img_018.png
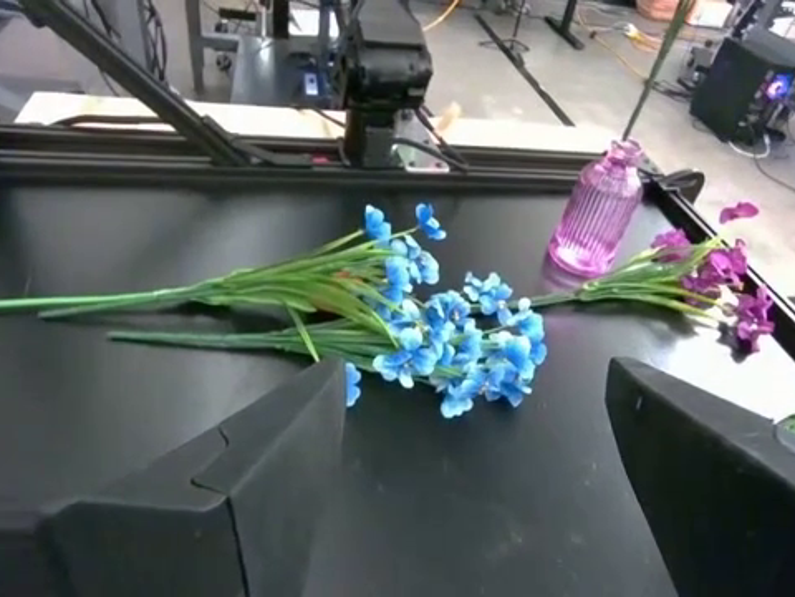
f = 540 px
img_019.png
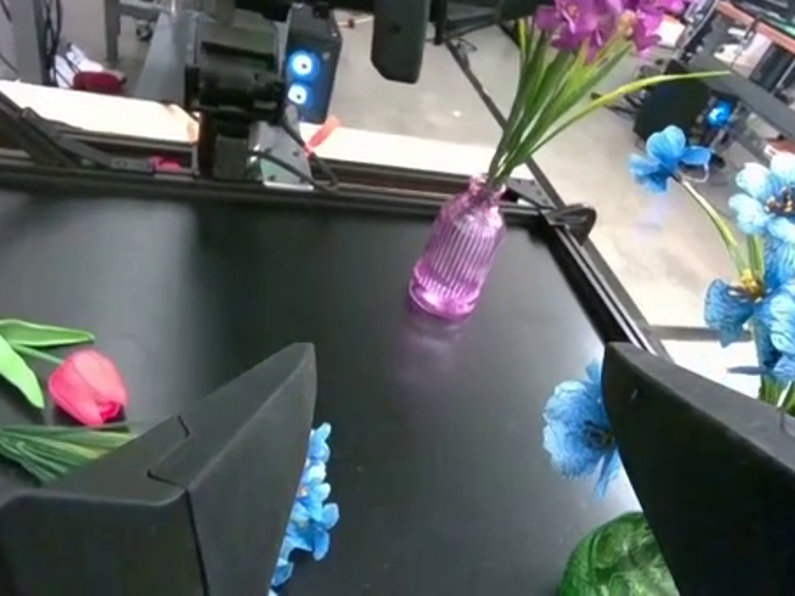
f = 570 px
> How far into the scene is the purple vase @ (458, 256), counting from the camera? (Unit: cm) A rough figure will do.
The image puts the purple vase @ (458, 256) at a depth of 48cm.
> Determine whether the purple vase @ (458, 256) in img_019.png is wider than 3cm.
Yes.
